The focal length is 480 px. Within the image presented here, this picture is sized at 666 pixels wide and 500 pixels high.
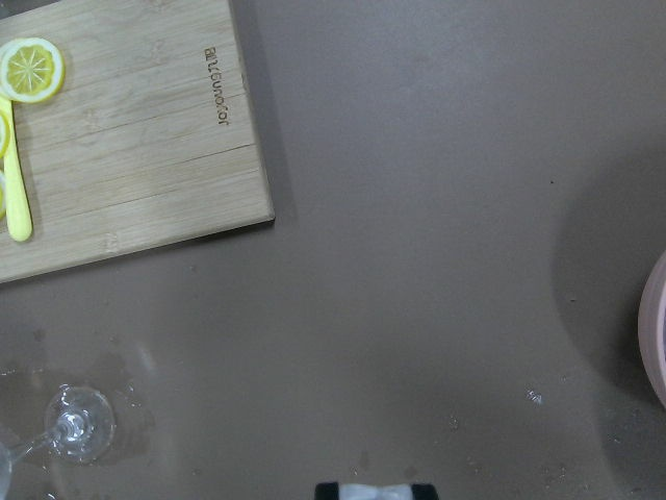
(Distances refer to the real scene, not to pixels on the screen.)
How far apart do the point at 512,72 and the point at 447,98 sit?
2.18 inches

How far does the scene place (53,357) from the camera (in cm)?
43.9

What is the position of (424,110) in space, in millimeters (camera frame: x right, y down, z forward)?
(75, -115, 403)

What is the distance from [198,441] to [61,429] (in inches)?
5.12

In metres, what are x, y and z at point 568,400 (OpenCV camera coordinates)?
(0.183, 0.119, 0.376)

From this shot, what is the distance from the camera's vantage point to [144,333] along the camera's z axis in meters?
0.43

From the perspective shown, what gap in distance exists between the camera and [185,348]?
1.385ft

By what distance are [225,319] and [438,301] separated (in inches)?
7.19

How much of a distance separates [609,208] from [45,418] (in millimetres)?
518

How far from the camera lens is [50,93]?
1.396ft

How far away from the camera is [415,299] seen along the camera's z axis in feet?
1.30

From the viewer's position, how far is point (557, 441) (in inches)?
14.80

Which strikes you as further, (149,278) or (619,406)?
(149,278)

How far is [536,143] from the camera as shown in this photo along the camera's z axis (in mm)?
389

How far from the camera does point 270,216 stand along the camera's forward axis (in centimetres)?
40.4

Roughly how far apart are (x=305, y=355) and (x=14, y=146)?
0.32 meters

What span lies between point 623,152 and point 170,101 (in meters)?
0.38

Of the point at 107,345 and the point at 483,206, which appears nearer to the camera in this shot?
the point at 483,206

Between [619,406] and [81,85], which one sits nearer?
[619,406]

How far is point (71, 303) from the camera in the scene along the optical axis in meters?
0.44

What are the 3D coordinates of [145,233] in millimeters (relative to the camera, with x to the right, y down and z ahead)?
(-163, -13, 416)
